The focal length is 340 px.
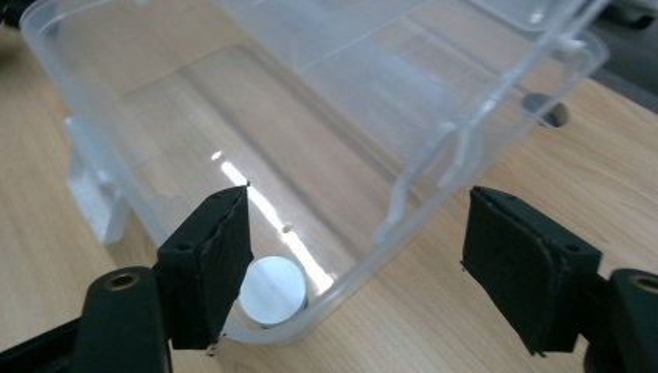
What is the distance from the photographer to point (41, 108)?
0.34m

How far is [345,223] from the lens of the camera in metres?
0.28

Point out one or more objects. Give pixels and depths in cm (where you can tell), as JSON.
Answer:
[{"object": "white cylinder", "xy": [272, 289], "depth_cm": 19.5}, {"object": "clear bin", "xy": [497, 94]}]

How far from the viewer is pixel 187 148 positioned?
12.61 inches

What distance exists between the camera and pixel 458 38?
1.375 ft

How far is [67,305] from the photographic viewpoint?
0.25 metres

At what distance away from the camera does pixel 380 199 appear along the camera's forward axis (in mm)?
297

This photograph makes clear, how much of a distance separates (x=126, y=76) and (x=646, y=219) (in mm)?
530

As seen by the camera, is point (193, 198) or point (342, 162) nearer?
point (193, 198)

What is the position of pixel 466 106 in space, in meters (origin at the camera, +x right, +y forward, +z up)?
(0.147, 0.359, 0.085)

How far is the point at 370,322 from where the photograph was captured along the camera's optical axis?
245 mm

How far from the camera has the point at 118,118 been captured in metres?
0.34

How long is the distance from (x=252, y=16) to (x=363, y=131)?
0.760 feet

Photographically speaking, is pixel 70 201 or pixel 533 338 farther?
pixel 70 201

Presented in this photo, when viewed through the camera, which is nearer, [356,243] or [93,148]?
[93,148]

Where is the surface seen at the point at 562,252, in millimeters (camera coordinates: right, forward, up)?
(47, 67, -13)

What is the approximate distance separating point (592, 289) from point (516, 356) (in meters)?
0.21

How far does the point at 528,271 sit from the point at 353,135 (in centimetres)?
26.9
